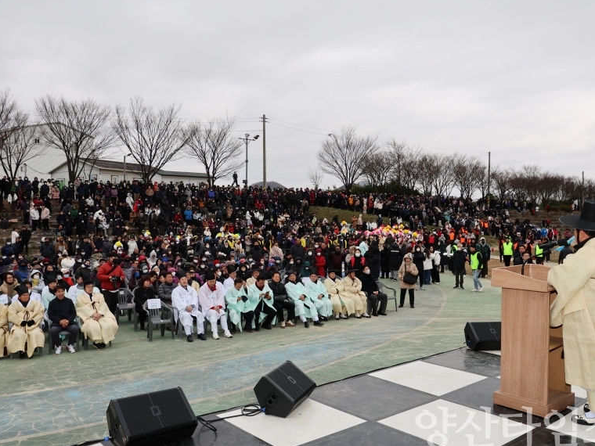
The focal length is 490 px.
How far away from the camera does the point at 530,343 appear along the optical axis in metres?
4.60

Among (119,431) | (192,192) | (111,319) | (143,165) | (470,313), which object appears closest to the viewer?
(119,431)

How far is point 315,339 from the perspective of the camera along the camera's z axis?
9.10 m

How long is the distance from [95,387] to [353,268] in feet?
26.6

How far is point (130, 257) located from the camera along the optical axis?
1396 centimetres

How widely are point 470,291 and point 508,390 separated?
12.0 m

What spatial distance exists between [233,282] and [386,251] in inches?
377

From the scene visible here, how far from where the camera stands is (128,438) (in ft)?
12.6

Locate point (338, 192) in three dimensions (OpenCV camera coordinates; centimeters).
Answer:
(311, -235, 3709)

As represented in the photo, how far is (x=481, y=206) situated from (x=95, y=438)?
1667 inches

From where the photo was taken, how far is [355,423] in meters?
4.60

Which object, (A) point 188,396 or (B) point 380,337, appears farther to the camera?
(B) point 380,337

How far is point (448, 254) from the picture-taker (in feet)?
69.4

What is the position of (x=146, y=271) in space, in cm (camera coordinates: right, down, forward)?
(-388, 126, 1236)

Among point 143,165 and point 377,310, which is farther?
point 143,165

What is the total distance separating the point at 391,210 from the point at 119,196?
1715cm

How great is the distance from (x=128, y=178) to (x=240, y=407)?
151 feet

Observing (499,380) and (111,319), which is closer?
(499,380)

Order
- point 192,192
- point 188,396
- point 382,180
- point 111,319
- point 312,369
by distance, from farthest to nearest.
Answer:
point 382,180 → point 192,192 → point 111,319 → point 312,369 → point 188,396

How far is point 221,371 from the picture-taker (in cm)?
689

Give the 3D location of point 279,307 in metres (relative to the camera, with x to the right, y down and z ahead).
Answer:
(-0.41, 1.87, 10.71)

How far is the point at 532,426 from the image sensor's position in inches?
176

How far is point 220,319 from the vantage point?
9900 mm
